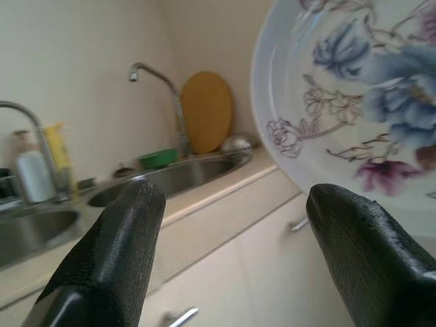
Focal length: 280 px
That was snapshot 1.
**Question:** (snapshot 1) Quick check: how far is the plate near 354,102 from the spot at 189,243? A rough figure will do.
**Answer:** I get 295 mm.

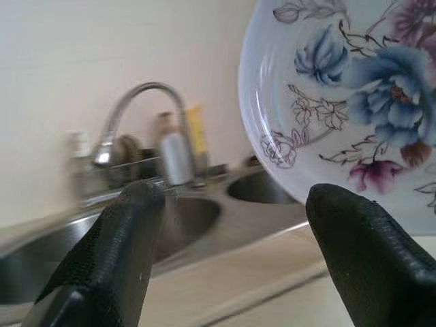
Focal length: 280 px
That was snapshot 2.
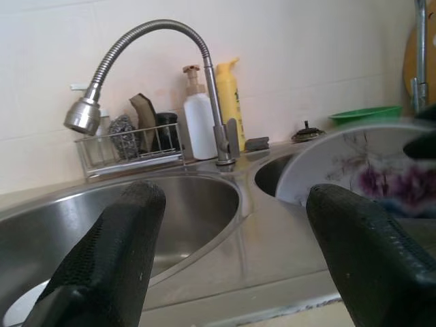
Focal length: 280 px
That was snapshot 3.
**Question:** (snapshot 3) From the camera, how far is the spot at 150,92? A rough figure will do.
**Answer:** The depth is 588 mm.

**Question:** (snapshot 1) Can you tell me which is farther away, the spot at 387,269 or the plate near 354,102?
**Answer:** The plate near 354,102 is farther.

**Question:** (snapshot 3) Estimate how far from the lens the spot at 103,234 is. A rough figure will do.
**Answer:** Roughly 66 mm from the viewpoint.

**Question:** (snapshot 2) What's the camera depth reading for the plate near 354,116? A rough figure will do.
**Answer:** It's about 187 mm away.

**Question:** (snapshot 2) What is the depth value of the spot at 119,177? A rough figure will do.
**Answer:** 652 mm, roughly.

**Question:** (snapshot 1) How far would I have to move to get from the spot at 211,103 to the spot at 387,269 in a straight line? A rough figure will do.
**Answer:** I'd say 874 mm.

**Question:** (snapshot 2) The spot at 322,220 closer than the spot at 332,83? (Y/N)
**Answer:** Y

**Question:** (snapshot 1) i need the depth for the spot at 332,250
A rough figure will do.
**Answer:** About 82 mm.

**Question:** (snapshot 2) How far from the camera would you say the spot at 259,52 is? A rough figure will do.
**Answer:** Roughly 209 mm from the viewpoint.

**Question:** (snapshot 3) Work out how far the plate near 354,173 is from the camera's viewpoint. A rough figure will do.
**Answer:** That's 268 mm.

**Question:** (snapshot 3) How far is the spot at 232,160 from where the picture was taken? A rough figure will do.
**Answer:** The camera is 514 mm from the spot at 232,160.

